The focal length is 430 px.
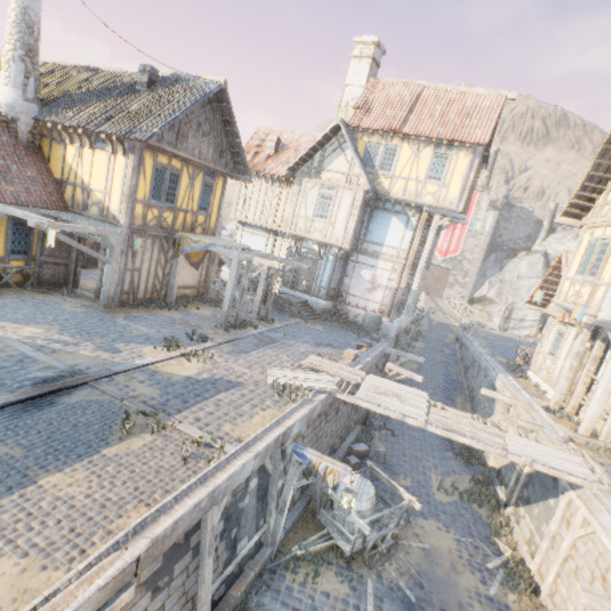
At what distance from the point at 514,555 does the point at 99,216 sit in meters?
17.4

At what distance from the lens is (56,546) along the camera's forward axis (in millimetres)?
4945

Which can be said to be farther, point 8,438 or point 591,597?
point 591,597

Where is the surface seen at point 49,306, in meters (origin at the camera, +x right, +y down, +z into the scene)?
(-8.51, 0.06, 13.65)

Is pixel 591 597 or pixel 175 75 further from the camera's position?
pixel 175 75

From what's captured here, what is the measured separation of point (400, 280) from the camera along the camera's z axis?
22.9 meters

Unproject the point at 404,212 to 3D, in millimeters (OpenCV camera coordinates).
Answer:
(4990, -4719, 22628)

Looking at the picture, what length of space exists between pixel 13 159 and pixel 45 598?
15199mm

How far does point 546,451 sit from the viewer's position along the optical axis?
11769 millimetres

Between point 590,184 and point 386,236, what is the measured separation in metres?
9.21

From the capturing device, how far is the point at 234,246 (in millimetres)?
16985

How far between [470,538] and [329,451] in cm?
494

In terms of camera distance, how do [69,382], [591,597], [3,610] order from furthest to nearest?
[69,382] → [591,597] → [3,610]

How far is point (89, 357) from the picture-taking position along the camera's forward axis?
10595 millimetres

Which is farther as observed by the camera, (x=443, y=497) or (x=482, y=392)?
(x=482, y=392)

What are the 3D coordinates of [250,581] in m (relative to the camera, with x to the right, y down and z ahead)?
(-1.19, 5.98, 8.81)

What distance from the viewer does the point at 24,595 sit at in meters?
4.24

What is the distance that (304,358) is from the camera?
1536 centimetres

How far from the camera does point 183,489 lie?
6.49 m

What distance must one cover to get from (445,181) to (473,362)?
429 inches

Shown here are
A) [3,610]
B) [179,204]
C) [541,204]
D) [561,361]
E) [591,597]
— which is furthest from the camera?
[541,204]

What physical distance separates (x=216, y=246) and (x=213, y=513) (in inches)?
451

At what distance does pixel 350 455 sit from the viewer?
15.2 metres
